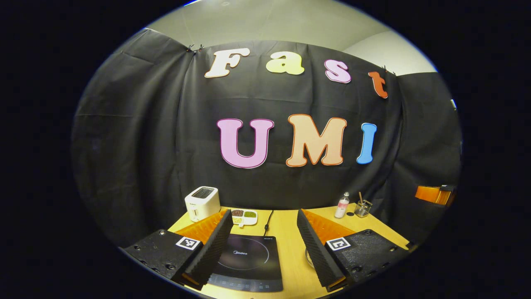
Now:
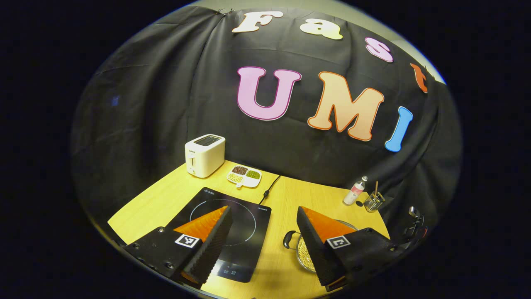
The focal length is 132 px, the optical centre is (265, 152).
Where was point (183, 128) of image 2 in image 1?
[176, 182]
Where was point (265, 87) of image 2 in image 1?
[244, 137]
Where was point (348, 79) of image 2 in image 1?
[313, 115]
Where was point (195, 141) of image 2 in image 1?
[192, 194]
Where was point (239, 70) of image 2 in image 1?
[219, 123]
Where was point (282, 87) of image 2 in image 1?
[259, 136]
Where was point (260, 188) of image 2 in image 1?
[260, 224]
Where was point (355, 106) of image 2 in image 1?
[323, 139]
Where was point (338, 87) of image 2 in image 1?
[306, 126]
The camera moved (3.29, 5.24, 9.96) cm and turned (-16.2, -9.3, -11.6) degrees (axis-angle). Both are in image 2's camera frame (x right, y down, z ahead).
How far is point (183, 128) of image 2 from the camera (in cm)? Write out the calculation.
Same point in image 1: (176, 182)
Lens distortion: too large to triangulate
Depth ~ 68.0 cm
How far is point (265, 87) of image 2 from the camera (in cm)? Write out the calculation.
Same point in image 1: (244, 137)
Lens distortion: too large to triangulate
Depth ~ 52.2 cm
